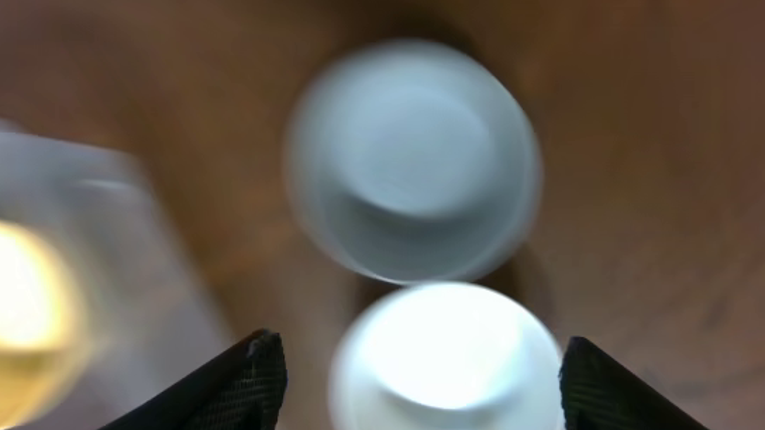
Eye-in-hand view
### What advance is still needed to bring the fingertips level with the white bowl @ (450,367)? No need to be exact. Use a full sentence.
The axial distance from the jaws to the white bowl @ (450,367) is 14 centimeters.

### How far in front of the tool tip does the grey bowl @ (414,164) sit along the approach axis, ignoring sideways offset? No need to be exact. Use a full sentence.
In the gripper's forward direction, the gap from the tips to the grey bowl @ (414,164) measures 19 centimeters.

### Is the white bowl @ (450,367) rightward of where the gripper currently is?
yep

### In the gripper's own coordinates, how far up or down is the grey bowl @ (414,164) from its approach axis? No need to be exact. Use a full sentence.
For the arm to point straight at the grey bowl @ (414,164), its up/down shift in the tool frame is 2 centimeters down.

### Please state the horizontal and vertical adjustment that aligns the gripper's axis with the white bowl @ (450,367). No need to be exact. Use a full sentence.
In gripper coordinates, pointing the fingers straight at the white bowl @ (450,367) calls for a shift of 2 centimeters right and 13 centimeters down.

